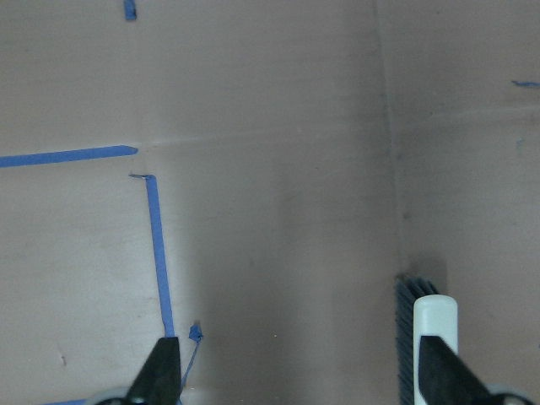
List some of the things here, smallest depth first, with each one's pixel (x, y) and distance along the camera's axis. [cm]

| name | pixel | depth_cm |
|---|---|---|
| blue tape | [121, 150] | 37.3 |
| blue tape | [151, 180] | 37.6 |

